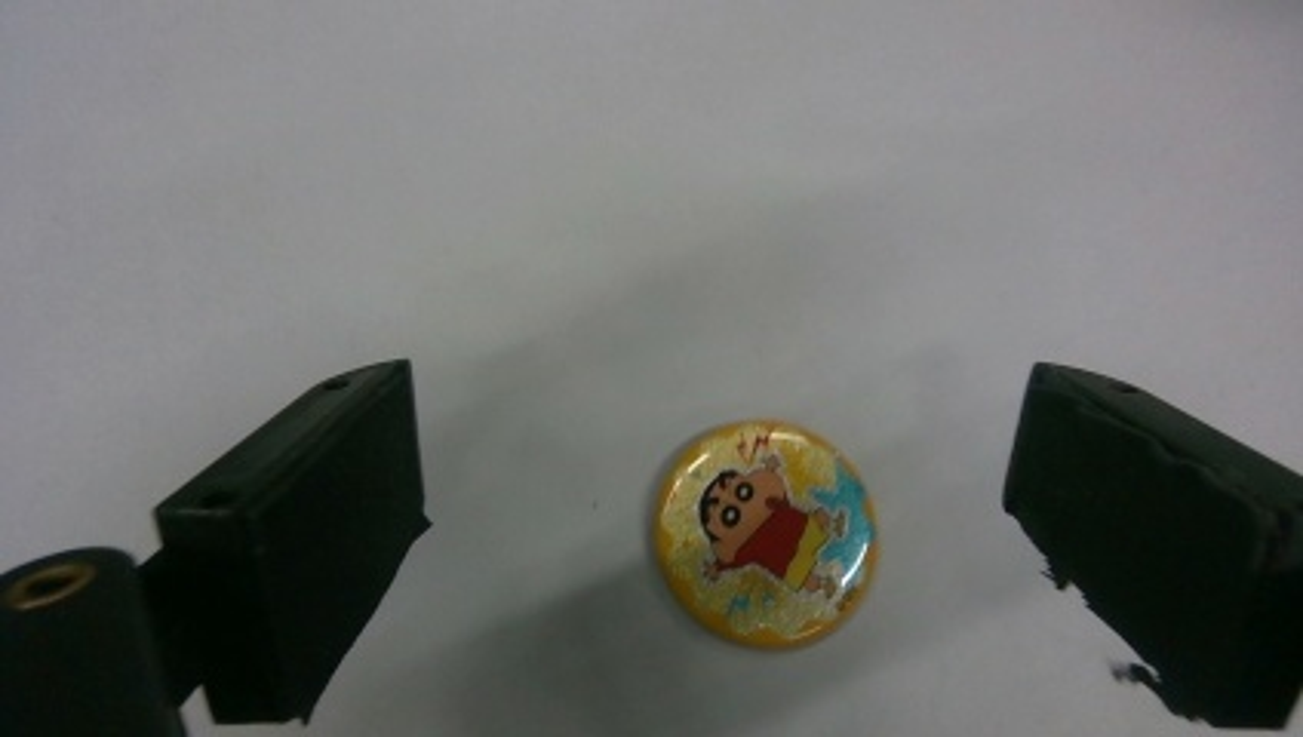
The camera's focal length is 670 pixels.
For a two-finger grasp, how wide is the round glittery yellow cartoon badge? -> 4.3 centimeters
